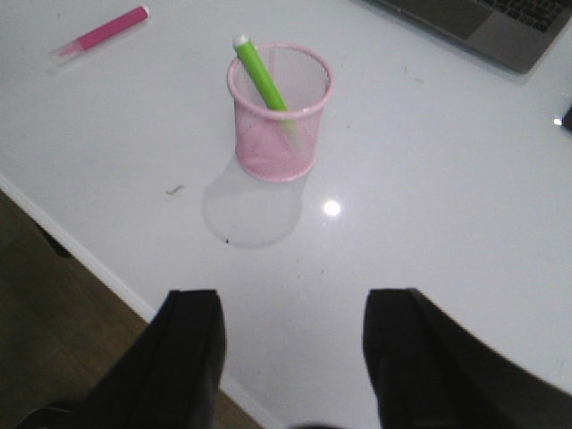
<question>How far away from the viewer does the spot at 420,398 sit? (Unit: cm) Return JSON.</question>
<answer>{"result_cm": 7.7}</answer>
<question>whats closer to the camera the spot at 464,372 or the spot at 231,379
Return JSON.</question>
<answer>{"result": "spot at 464,372"}</answer>
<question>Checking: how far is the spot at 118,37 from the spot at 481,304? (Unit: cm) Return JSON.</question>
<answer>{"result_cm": 48.2}</answer>
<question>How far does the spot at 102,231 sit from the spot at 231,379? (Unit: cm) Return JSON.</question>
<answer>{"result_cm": 17.2}</answer>
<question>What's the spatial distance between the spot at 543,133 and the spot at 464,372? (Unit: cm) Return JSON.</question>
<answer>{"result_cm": 48.4}</answer>
